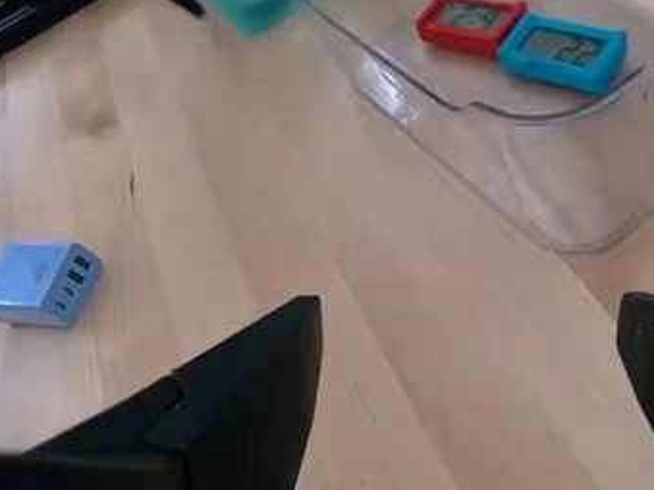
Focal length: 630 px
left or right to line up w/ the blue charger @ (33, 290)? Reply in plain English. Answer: Confirmed: left.
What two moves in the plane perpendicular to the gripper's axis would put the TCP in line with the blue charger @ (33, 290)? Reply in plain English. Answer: The sideways and vertical offset from the gripper's axis to the blue charger @ (33, 290) is 231 mm to the left and 109 mm down.
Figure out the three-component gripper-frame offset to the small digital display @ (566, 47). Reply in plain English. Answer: Move the gripper 69 mm to the right, 21 mm up and 261 mm forward.
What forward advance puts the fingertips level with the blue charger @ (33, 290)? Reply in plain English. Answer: Estimated 221 mm.
